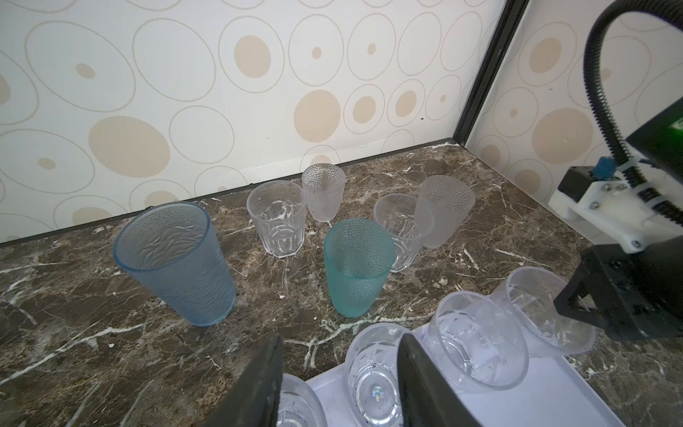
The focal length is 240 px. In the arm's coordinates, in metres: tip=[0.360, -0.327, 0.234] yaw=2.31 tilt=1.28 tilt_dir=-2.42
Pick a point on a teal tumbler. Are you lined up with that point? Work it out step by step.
Teal tumbler: at (352, 292)
Where the gripper would land if it went straight down: (327, 417)
Offset right in the image ≈ 0.024 m
Offset up in the image ≈ 0.101 m
Image right, in the arm's axes = (cos(yaw), sin(yaw)) = (cos(2.31), sin(2.31)) = (-0.674, 0.739)
Image up, in the arm's axes = (-sin(yaw), cos(yaw)) = (-0.739, -0.674)
Move = offset right × image right + offset up × image up = 0.024 × (-0.674, 0.739) + 0.101 × (-0.739, -0.674) = (-0.091, -0.050) m
New position = tip + move = (0.360, -0.327) + (-0.091, -0.050) = (0.269, -0.377) m
Length of the move = √((-0.091)² + (-0.050)²) = 0.104 m
Lined up (within 0.02 m)? 0.104 ≥ 0.02, so no
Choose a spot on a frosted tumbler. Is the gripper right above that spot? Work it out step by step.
Frosted tumbler: at (167, 248)
Where the gripper would land if it went straight down: (327, 417)
Offset right in the image ≈ -0.186 m
Offset up in the image ≈ 0.142 m
Image right, in the arm's axes = (cos(yaw), sin(yaw)) = (cos(2.31), sin(2.31)) = (-0.674, 0.739)
Image up, in the arm's axes = (-sin(yaw), cos(yaw)) = (-0.739, -0.674)
Move = offset right × image right + offset up × image up = -0.186 × (-0.674, 0.739) + 0.142 × (-0.739, -0.674) = (0.020, -0.233) m
New position = tip + move = (0.360, -0.327) + (0.020, -0.233) = (0.380, -0.560) m
Length of the move = √(0.020² + (-0.233)²) = 0.234 m
Lined up (within 0.02 m)? 0.234 ≥ 0.02, so no
